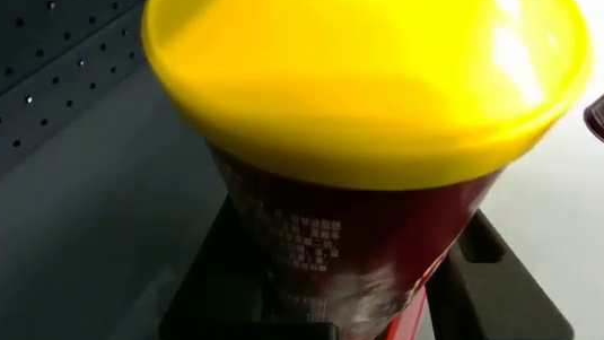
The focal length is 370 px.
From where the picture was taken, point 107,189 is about 275 mm away.
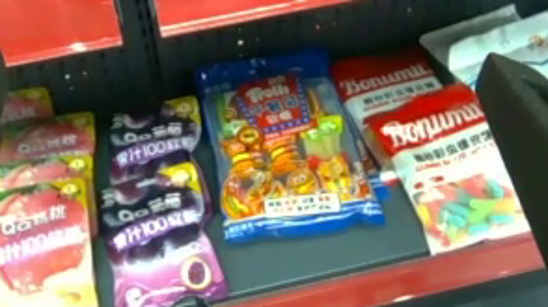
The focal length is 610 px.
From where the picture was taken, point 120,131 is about 699 mm away.
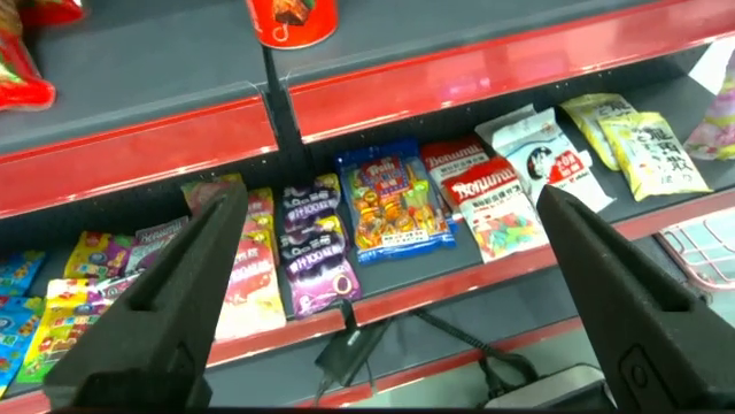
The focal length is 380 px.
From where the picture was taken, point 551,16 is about 274 mm away.
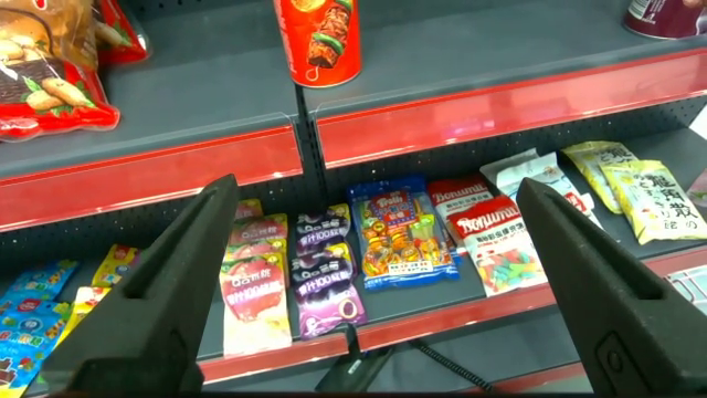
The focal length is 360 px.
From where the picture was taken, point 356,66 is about 313 mm away.
